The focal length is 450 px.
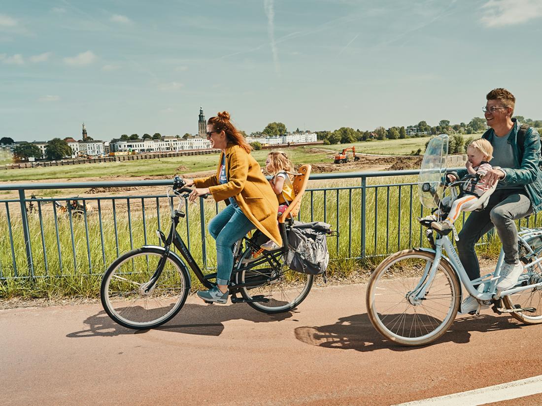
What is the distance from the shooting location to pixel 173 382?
3334 millimetres

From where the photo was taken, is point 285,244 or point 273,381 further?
point 285,244

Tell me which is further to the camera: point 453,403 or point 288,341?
point 288,341

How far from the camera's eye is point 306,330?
4.24m

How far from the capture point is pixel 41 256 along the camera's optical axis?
230 inches

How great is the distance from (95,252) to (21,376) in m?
2.71

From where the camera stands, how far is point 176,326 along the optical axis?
4402 millimetres

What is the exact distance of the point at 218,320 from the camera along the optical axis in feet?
14.9

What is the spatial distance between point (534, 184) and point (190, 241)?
483 cm

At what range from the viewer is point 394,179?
2330 centimetres

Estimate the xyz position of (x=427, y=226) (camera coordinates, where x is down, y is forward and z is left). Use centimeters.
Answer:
(19, 373, -130)

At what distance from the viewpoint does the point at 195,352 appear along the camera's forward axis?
12.6ft

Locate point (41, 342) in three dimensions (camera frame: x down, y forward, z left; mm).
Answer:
(1270, 4105, 2090)

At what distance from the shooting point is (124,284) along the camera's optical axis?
4824 millimetres

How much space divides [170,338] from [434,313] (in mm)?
2453

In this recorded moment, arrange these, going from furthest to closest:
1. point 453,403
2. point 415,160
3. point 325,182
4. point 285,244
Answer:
point 415,160, point 325,182, point 285,244, point 453,403

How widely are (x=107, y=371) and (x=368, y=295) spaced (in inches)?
84.9

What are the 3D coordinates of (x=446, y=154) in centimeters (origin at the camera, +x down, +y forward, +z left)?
(-38, 353, -137)

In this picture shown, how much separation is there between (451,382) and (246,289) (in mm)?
2079

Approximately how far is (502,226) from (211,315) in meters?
2.87

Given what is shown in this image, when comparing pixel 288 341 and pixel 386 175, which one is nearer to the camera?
pixel 288 341

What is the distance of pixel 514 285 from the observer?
3963 millimetres

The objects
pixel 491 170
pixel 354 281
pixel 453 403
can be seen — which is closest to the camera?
pixel 453 403
